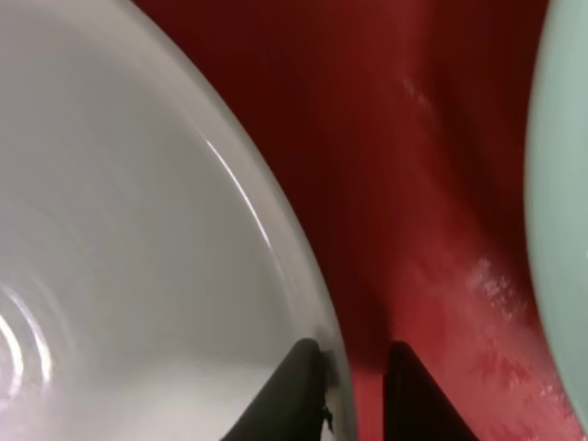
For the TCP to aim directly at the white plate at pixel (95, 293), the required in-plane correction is 5.4 cm to the left and 0.6 cm up.
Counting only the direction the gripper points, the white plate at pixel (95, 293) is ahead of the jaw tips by 1.4 cm.
